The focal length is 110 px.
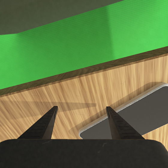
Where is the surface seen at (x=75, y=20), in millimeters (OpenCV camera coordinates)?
(-72, -513, 886)

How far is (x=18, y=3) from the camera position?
0.29 meters

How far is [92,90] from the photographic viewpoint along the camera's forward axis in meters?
0.15

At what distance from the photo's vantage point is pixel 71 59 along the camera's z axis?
3.373ft

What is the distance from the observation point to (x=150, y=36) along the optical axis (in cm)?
95.2

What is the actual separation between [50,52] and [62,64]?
15.4 cm

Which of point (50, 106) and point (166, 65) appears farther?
point (50, 106)

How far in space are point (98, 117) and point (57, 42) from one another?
3.048ft

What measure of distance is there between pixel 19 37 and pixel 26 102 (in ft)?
3.30

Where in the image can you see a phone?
[136,113]

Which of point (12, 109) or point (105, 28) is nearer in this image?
point (12, 109)

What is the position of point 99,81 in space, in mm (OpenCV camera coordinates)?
(20, -4, 141)

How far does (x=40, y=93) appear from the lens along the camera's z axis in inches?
5.82

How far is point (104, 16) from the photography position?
2.877 feet

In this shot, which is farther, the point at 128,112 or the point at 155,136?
the point at 155,136

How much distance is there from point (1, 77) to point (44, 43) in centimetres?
57.9

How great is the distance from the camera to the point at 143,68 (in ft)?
0.44

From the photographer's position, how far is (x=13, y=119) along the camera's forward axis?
0.17 meters
